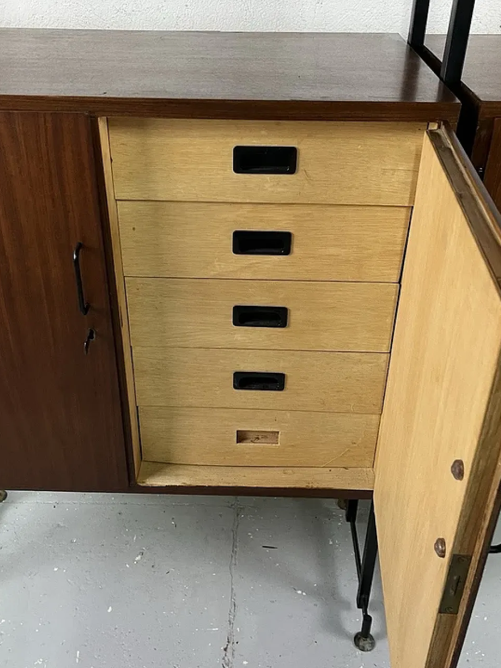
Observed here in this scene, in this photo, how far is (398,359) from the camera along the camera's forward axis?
1.14 m

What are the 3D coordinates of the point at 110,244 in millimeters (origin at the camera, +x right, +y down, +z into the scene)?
(-229, -147, 1086)

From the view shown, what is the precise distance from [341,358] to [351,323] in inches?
3.1

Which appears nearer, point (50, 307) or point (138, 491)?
point (50, 307)

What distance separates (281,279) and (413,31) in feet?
2.04

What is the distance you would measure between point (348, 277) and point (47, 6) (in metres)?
0.92

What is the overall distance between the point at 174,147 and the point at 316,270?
12.2 inches

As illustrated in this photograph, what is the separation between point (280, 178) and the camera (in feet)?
3.39

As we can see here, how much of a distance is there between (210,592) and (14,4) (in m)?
1.40

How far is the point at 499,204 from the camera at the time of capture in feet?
3.47

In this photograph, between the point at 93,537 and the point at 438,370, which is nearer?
the point at 438,370

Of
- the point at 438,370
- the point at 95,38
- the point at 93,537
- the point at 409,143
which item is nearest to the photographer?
the point at 438,370

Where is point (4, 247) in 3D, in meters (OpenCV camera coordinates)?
(-0.40, -0.14, 1.08)

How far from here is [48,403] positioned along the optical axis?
1253mm

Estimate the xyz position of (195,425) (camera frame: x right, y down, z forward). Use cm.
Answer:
(-11, 18, 133)

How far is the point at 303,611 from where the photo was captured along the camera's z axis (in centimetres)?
156

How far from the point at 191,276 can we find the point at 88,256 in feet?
0.57

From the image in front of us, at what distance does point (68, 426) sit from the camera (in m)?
1.28

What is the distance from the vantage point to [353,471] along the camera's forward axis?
137 cm

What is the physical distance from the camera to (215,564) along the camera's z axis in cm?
167

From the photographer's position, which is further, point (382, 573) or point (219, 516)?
point (219, 516)

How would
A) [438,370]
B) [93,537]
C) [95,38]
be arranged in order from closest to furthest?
1. [438,370]
2. [95,38]
3. [93,537]

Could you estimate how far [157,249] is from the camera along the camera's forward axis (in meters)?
1.11
